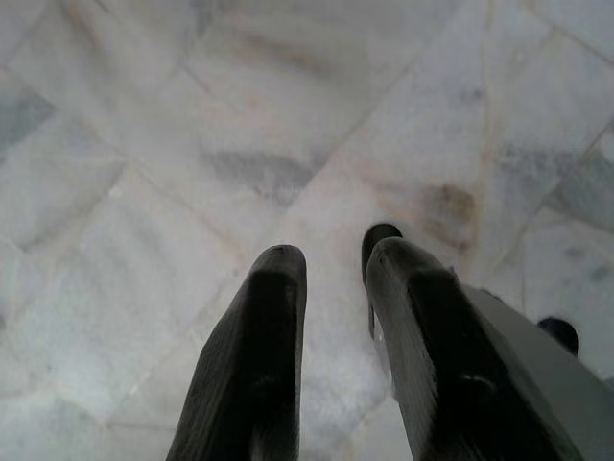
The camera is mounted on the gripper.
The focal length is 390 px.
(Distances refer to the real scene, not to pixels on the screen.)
| straight-line distance the point at (220, 158) to the point at (584, 53) | 634 mm |
| the point at (584, 53) camera depth | 644 mm |
| the point at (404, 215) z-depth | 647 mm |
| real distance the point at (522, 203) to the point at (453, 51) | 280 mm |
| point-to-point distance the point at (555, 74)–the point at (404, 215) | 345 mm |
| the point at (453, 51) distance from lens | 658 mm |
| the point at (220, 158) observed depth | 675 mm |
| the point at (153, 163) range from camera | 685 mm |
